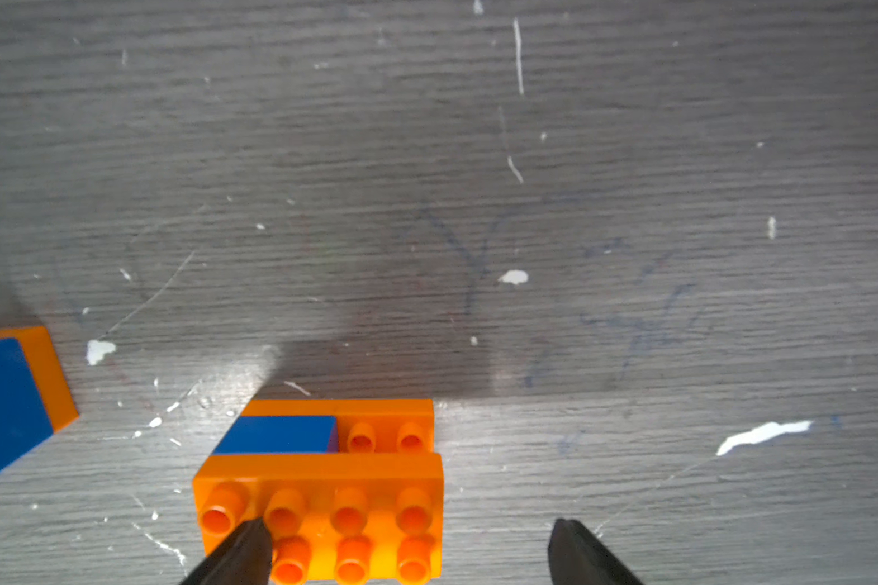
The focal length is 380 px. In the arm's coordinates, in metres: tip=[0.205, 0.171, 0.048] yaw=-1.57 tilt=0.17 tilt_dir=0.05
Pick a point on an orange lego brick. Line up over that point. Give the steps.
Orange lego brick: at (386, 426)
Where the gripper would land: (424, 536)
Error right in the image ≈ -0.012 m
Error up in the image ≈ 0.016 m
Image right, in the arm's axes = (cos(yaw), sin(yaw)) = (cos(-1.57), sin(-1.57)) = (0.001, -1.000)
Image up, in the arm's axes = (-sin(yaw), cos(yaw)) = (1.000, 0.001)
Move = error right × image right + error up × image up = -0.012 × (0.001, -1.000) + 0.016 × (1.000, 0.001) = (0.016, 0.012) m
Goal = tip + move = (0.205, 0.171) + (0.016, 0.012) = (0.221, 0.183) m
Distance to move = √(0.016² + 0.012²) = 0.02000 m
Lined up to begin with (within 0.02 m)? 0.02000 ≥ 0.02, so no
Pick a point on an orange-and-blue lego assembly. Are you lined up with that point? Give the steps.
Orange-and-blue lego assembly: at (333, 468)
Where the gripper would land: (424, 536)
Error right in the image ≈ -0.022 m
Error up in the image ≈ 0.018 m
Image right, in the arm's axes = (cos(yaw), sin(yaw)) = (cos(-1.57), sin(-1.57)) = (0.001, -1.000)
Image up, in the arm's axes = (-sin(yaw), cos(yaw)) = (1.000, 0.001)
Move = error right × image right + error up × image up = -0.022 × (0.001, -1.000) + 0.018 × (1.000, 0.001) = (0.018, 0.022) m
Goal = tip + move = (0.205, 0.171) + (0.018, 0.022) = (0.223, 0.193) m
Distance to move = √(0.018² + 0.022²) = 0.028 m
Lined up (within 0.02 m)? 0.028 ≥ 0.02, so no
